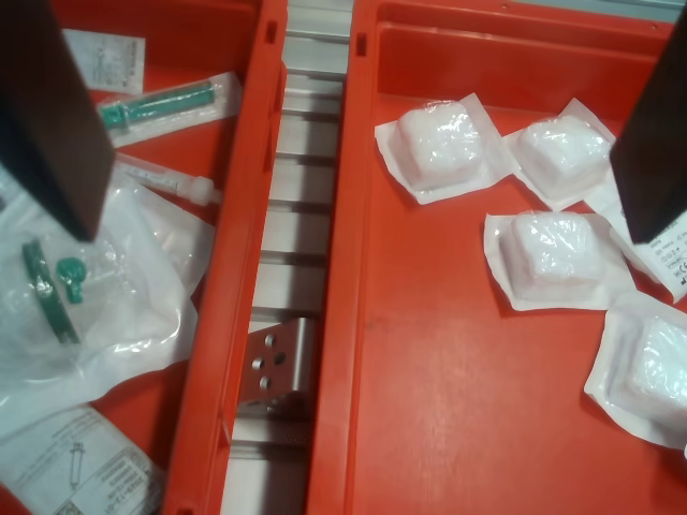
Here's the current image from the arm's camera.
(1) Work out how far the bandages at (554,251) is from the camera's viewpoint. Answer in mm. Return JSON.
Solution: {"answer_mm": 396}
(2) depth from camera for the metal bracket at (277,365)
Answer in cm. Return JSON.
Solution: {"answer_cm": 34.4}
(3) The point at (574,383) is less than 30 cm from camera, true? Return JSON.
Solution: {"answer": false}
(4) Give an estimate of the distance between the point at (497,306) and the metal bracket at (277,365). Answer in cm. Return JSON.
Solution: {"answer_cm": 14.5}
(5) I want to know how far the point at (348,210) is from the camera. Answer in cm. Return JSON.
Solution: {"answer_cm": 34.2}
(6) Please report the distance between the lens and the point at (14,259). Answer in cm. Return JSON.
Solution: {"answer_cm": 31.7}
